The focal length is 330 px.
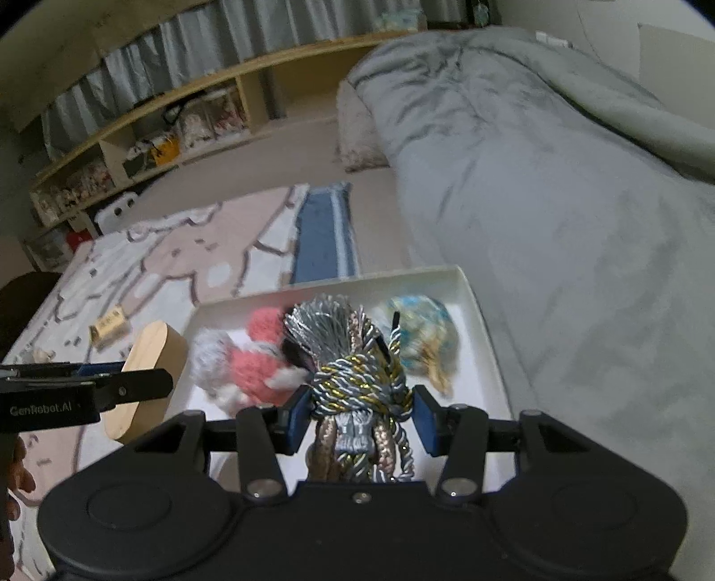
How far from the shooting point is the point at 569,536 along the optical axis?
0.037 meters

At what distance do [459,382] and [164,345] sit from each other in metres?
0.244

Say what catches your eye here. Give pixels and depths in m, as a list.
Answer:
- white tray (470,301): 0.305 m
- small yellow box (107,329): 0.412 m

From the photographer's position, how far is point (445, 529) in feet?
0.149

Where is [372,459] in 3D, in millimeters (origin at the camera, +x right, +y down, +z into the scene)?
(2, 53, 111)

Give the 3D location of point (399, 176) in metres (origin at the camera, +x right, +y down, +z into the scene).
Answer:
(0.059, -0.232, 0.543)

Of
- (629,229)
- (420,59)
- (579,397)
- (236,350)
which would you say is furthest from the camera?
(420,59)

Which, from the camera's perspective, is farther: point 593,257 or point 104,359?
point 104,359

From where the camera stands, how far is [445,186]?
416 millimetres

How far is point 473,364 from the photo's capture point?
30.2cm

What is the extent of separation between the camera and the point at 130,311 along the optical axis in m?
0.469

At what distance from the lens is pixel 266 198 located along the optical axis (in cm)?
64.1

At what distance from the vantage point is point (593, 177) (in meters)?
0.258

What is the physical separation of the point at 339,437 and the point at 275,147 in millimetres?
1057

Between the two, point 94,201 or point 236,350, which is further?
point 94,201

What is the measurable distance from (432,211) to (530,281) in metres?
0.217

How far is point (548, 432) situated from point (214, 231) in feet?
2.167

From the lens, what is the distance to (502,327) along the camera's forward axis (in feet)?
0.884
